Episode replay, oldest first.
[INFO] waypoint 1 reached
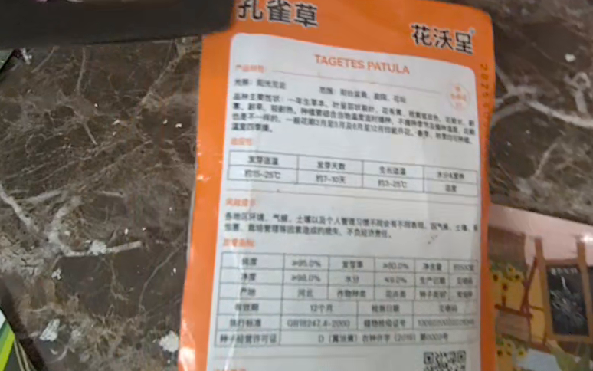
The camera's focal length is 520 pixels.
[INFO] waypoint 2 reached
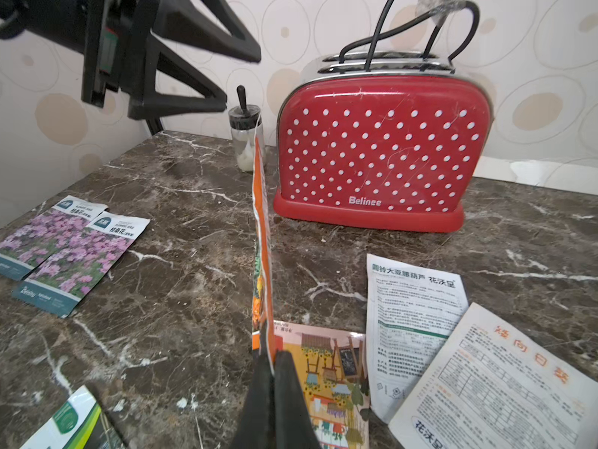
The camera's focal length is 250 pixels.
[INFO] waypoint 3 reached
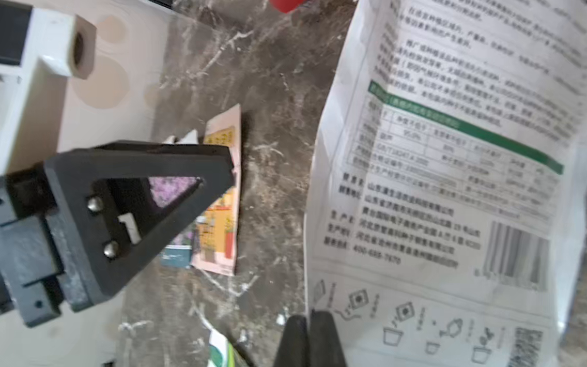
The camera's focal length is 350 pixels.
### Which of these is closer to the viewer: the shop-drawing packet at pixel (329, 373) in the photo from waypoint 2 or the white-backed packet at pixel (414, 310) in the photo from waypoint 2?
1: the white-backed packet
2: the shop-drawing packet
2

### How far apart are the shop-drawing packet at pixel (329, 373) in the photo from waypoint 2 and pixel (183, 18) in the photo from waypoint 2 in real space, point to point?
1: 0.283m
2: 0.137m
1

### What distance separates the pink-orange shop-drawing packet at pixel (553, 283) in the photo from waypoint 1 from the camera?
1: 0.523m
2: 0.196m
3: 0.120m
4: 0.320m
2

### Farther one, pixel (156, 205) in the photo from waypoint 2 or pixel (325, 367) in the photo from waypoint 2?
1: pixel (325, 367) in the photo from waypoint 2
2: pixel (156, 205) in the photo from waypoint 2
2

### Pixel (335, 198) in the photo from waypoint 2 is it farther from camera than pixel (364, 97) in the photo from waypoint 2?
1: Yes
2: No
1

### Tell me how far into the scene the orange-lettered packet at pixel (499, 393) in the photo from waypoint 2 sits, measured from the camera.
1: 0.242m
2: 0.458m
1

